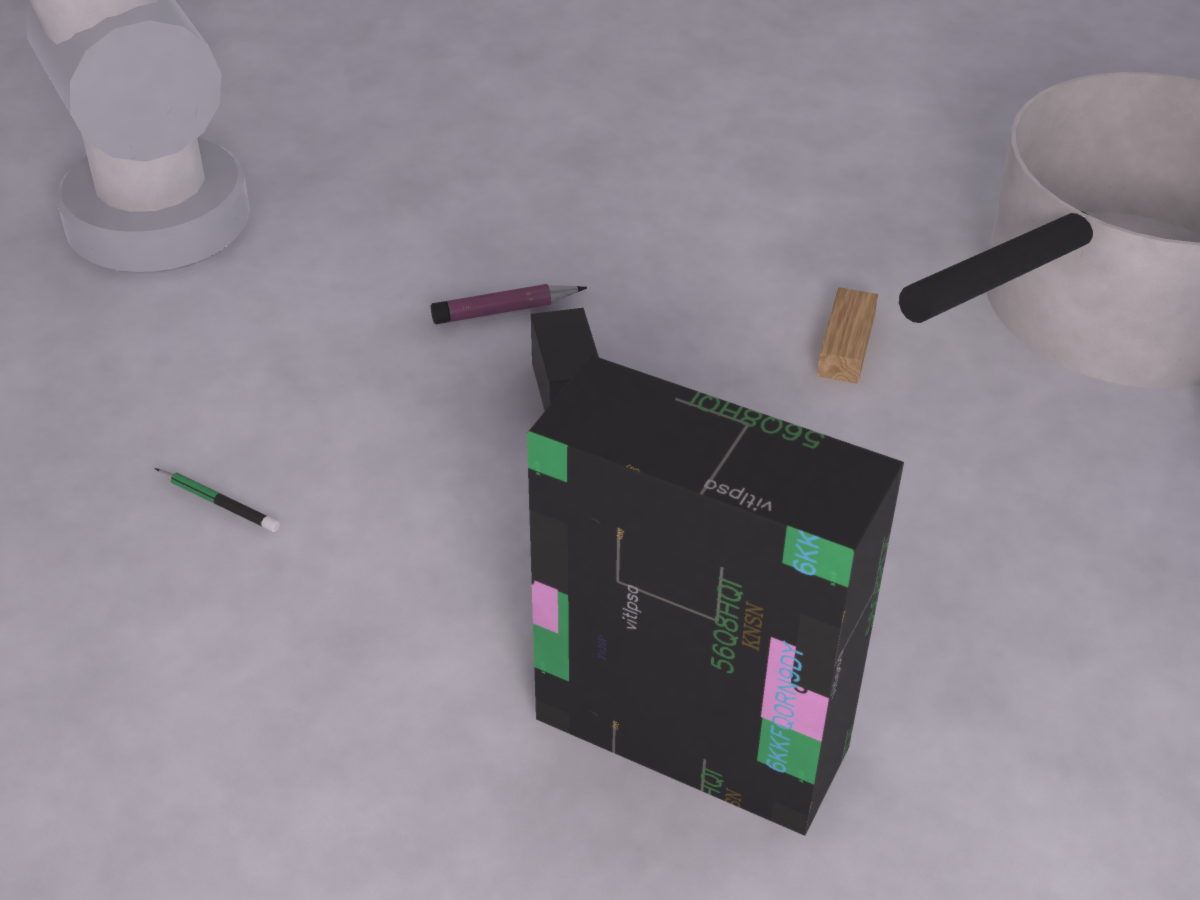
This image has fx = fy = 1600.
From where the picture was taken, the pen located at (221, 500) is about thirty-seven inches away.
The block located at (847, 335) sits forty-one inches from the camera.
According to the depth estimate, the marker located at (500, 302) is forty-two inches from the camera.
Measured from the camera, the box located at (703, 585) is twenty-eight inches away.
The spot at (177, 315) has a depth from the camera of forty-two inches.
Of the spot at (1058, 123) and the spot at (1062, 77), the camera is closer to the spot at (1058, 123).
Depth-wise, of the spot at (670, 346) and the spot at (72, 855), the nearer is the spot at (72, 855).
